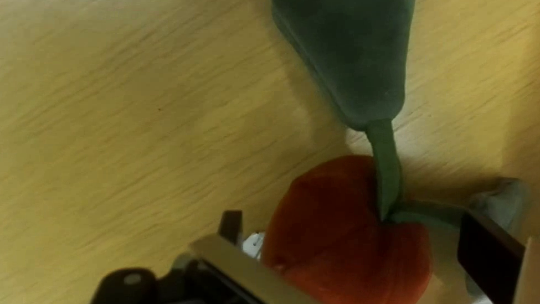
which one closer to camera, pixel (528,95) or pixel (320,269)?
Answer:
Pixel (320,269).
Camera distance of pixel (213,241)? (in cm)
Answer:
12.0 cm.
How far is pixel (113,235) from where the picture was taken? (in cm)
Answer:
21.5 cm.
What depth would a depth sensor at the camera report for pixel (19,84)? (in cm)
Answer:
19.8 cm.
Pixel (89,16) closer than pixel (336,46)? Reply YES or NO.
Answer:
NO.
If I drew a straight line from pixel (113,235) to pixel (213,241), how long would it be? (in cm)
Answer:
11.7 cm.
